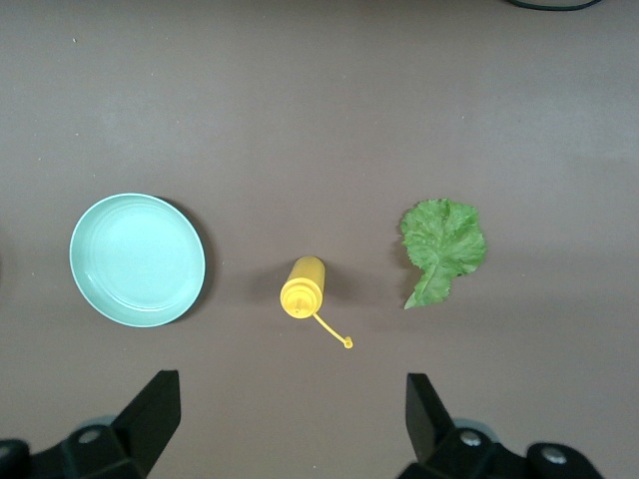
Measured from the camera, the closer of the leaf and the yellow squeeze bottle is the yellow squeeze bottle.
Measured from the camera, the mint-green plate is 0.572 metres away.
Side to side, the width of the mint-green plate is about 0.196 metres.
